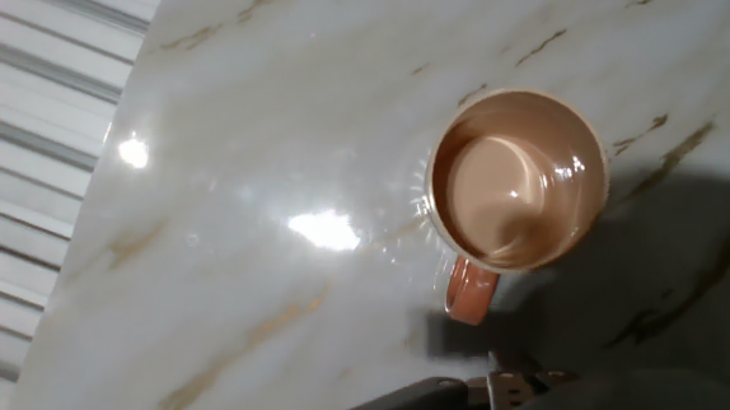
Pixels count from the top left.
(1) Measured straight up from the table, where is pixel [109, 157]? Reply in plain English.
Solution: Relative to the table, the height of pixel [109, 157] is 0.0 centimetres.
